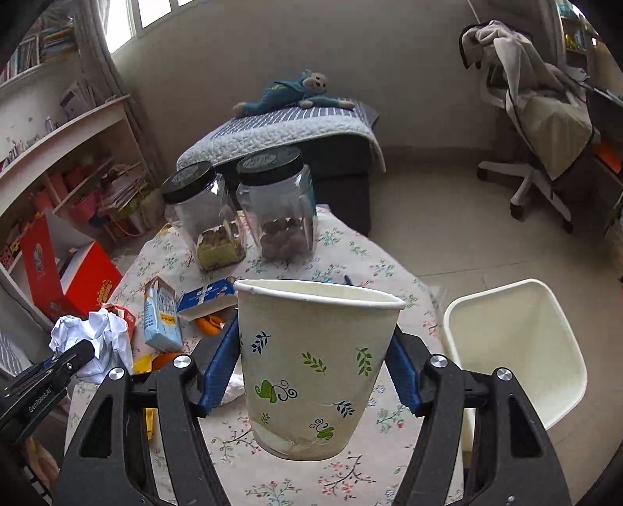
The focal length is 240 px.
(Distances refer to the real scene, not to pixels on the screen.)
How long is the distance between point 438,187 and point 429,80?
21.32 inches

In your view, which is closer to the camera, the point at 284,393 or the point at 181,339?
the point at 284,393

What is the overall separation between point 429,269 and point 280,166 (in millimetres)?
550

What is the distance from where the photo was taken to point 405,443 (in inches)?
6.82

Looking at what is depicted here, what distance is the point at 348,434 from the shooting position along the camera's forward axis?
8.6 centimetres

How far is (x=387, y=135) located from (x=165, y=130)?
3.949 ft

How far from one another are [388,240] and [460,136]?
2.750 feet

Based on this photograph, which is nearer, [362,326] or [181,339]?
[362,326]

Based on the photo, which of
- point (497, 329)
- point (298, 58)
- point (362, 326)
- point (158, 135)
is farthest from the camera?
point (158, 135)

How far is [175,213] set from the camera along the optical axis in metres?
0.314

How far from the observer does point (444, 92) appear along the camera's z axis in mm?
862

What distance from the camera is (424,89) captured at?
0.874 meters

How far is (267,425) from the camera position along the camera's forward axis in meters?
0.087

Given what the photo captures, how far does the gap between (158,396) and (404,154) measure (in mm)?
1312

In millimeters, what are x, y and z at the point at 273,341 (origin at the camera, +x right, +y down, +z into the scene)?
(-14, 32, 84)

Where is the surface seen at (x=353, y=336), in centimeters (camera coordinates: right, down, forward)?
(1.4, 2.9, 8.0)

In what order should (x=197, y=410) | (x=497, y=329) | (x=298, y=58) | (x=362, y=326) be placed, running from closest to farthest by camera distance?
(x=197, y=410), (x=362, y=326), (x=497, y=329), (x=298, y=58)

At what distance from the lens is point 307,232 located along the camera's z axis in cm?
36.4

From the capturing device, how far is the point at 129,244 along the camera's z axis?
1.065 metres

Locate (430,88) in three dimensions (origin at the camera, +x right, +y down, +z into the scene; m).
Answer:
(0.573, -0.794, 0.862)

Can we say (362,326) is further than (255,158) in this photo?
No

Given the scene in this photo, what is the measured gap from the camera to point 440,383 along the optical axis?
63 mm

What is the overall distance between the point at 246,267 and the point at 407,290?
0.827 feet
